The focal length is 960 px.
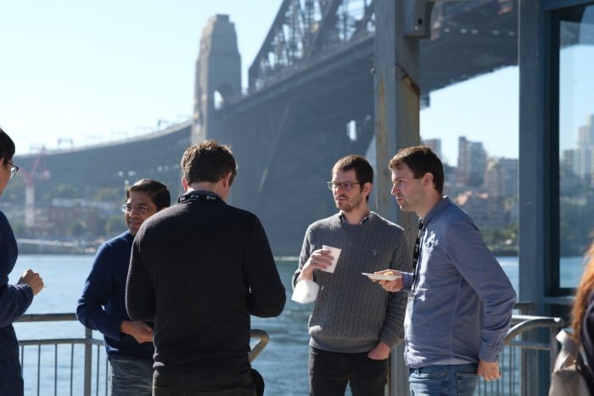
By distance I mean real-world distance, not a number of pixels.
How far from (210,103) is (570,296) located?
5425 cm

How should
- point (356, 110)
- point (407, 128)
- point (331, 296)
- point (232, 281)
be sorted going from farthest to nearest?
point (356, 110) → point (407, 128) → point (331, 296) → point (232, 281)

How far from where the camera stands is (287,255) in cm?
6247

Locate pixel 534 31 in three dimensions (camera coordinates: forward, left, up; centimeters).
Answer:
(573, -142, 99)

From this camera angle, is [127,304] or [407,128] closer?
[127,304]

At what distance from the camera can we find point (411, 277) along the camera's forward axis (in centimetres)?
342

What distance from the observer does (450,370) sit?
2961 millimetres

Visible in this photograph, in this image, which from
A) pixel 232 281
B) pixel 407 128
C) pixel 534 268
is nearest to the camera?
pixel 232 281

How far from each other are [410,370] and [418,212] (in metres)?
0.52

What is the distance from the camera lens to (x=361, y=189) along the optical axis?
12.6ft

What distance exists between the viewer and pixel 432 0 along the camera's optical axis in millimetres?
4645

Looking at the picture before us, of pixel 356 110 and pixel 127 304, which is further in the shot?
pixel 356 110

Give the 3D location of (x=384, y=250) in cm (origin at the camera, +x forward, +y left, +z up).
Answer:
(380, -35, -21)

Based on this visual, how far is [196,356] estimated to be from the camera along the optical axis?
8.73 feet

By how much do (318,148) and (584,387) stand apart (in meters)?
57.2

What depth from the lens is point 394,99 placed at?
15.2ft

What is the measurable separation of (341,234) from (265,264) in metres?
1.16

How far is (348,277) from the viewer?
3.79 metres

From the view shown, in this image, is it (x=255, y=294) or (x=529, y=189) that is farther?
(x=529, y=189)

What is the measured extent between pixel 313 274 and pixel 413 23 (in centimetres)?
144

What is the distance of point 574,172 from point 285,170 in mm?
52556

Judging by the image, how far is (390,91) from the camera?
4652 millimetres

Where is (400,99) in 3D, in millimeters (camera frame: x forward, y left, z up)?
(4633, -498, 477)
